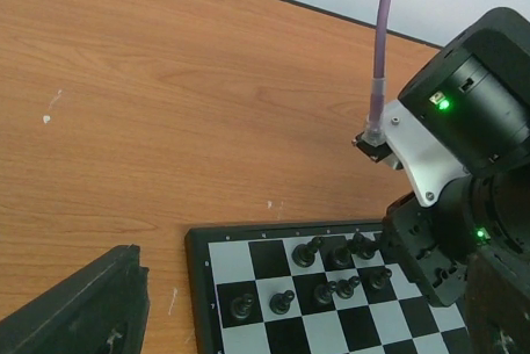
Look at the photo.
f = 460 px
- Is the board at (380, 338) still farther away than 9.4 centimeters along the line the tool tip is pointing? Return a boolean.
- true
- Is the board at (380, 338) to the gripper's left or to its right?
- Horizontally, the board at (380, 338) is offset from the gripper to the right.
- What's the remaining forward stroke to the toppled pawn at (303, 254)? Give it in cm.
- The along-axis distance from the fingertips to the toppled pawn at (303, 254) works out to 21.7 centimeters.
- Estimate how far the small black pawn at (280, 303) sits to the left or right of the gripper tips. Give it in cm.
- The left/right displacement of the small black pawn at (280, 303) relative to the tool tip is 1.9 centimeters left.
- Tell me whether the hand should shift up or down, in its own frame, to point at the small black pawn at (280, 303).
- In the gripper frame, pointing straight at the small black pawn at (280, 303) requires the gripper to move down.
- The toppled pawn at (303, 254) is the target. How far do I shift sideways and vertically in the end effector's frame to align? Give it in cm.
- Aligning the claw with the toppled pawn at (303, 254) in the gripper frame takes 0.2 centimeters left and 19.2 centimeters down.
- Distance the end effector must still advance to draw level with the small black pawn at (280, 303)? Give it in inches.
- Projected onto the approach axis, the distance from the fingertips to the small black pawn at (280, 303) comes to 6.8 inches.
